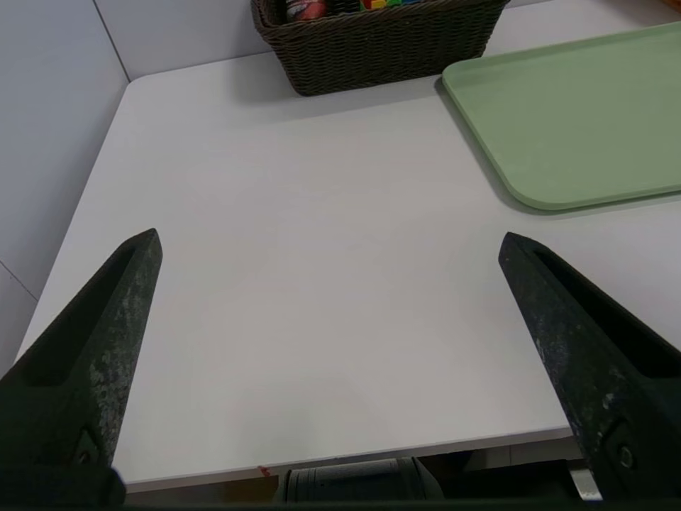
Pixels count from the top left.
Measured from the camera, the closer of pixel (101, 35) and pixel (349, 332) is pixel (349, 332).
Measured from the camera, the closer of pixel (642, 268) and pixel (608, 142) is pixel (642, 268).
The vector from pixel (642, 268) to pixel (486, 149) has a length of 17.0 centimeters.
The estimated distance from pixel (1, 319) to pixel (349, 332) is 31.2 centimeters.
The depth at pixel (191, 254) is 40.3 centimeters.
The depth at pixel (1, 319) is 38.0 centimeters.
